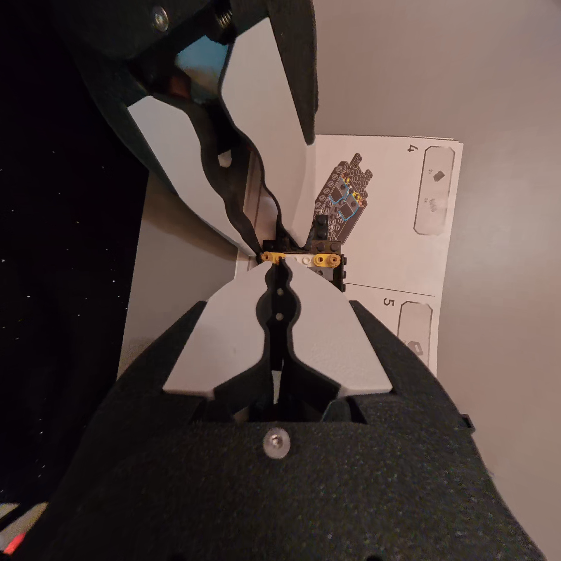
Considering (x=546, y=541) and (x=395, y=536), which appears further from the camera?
(x=546, y=541)

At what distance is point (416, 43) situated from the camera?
14.9 centimetres

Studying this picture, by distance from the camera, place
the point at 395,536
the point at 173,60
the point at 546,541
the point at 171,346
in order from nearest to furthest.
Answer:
the point at 395,536 < the point at 171,346 < the point at 173,60 < the point at 546,541

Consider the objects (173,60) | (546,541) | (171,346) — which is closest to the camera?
(171,346)

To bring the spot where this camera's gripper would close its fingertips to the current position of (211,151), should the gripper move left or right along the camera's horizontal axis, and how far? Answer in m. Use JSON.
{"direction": "left", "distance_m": 0.033}

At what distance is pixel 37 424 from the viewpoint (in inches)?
6.34

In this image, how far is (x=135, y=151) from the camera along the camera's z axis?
11.4 cm

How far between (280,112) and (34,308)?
0.585ft

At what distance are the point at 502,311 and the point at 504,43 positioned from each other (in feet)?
0.524

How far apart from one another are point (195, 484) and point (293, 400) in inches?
4.34

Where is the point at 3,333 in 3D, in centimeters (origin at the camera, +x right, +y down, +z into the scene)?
(-15.5, 3.0, 13.1)

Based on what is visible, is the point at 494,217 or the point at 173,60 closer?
the point at 173,60

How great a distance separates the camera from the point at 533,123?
0.450 feet

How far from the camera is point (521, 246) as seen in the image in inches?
5.32

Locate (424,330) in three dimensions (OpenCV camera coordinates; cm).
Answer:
(8.6, 3.0, 14.0)

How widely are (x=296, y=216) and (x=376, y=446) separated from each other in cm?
9.9

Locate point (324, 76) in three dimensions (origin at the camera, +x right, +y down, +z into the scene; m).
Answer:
(0.029, -0.136, 0.156)

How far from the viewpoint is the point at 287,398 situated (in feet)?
0.480

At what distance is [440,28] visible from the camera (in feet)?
0.483

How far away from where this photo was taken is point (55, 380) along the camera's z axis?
16.1 centimetres

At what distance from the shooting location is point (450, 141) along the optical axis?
0.144 metres

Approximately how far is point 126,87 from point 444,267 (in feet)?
0.598

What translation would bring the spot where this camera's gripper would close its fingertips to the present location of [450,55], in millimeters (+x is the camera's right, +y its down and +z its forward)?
(106, -130, 2)

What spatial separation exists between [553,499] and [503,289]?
11.4cm

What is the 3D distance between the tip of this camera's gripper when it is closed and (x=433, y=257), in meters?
0.094

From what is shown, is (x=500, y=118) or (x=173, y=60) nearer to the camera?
(x=173, y=60)

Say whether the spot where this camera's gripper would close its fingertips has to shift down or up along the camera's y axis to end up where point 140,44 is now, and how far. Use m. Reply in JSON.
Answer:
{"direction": "up", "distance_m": 0.075}
